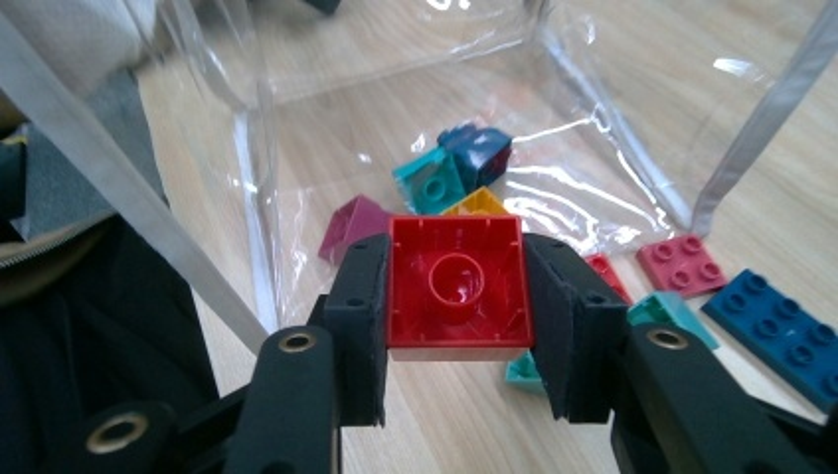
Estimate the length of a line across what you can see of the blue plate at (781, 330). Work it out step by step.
Real span ≈ 3.2 cm
Edges: (763, 361), (806, 311)
Span in pixels = √((806 - 763)² + (361 - 311)²) = 66 px
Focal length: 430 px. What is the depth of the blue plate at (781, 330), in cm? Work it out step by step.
Depth = focal length · real span / span in pixels = 430 · 3.2 / 66 = 20.8 cm
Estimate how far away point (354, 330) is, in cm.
7.3
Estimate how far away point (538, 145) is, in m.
0.282
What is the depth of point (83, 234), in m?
0.328
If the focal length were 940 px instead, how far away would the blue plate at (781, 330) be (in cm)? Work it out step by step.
Depth = focal length · real span / span in pixels = 940 · 3.2 / 66 = 45.6 cm
